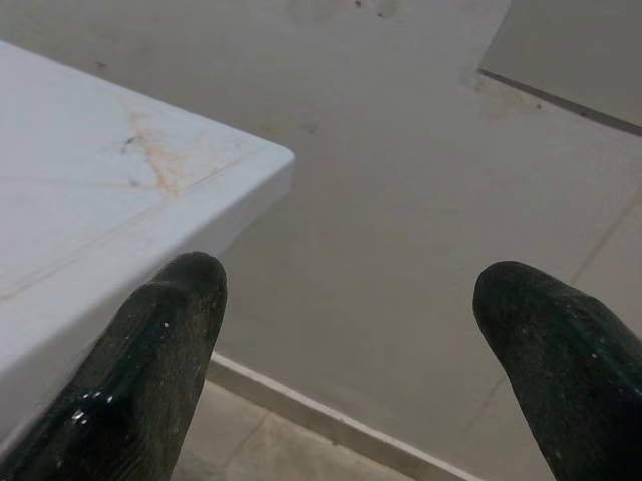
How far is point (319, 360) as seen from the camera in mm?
869

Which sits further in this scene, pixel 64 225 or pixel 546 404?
pixel 64 225

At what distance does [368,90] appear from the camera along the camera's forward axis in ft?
1.940

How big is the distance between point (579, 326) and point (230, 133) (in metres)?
0.383

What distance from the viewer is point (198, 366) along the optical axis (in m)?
0.083

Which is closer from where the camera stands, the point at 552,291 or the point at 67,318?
the point at 552,291

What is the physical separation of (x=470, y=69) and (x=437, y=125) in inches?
3.28

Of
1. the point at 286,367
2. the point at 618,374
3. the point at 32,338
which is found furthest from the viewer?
the point at 286,367

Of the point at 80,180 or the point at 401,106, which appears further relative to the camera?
the point at 401,106

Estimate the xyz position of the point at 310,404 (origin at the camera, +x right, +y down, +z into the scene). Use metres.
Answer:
(-0.033, 0.382, 0.923)

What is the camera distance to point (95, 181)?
0.913ft

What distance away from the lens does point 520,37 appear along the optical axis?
50.3 cm

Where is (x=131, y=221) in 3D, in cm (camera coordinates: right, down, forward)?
(-12.0, -0.9, 25.1)

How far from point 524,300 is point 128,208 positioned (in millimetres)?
246

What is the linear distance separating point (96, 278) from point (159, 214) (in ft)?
0.225

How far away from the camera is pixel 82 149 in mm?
312

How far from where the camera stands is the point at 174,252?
23.8 centimetres

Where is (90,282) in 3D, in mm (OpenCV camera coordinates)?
(-117, 23, 202)

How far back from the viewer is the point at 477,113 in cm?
55.7

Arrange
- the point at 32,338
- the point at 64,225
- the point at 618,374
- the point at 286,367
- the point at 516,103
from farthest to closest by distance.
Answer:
the point at 286,367
the point at 516,103
the point at 64,225
the point at 32,338
the point at 618,374

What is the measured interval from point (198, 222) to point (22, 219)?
96 mm

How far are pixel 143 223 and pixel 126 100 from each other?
0.227 meters

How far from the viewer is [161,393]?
0.213 ft
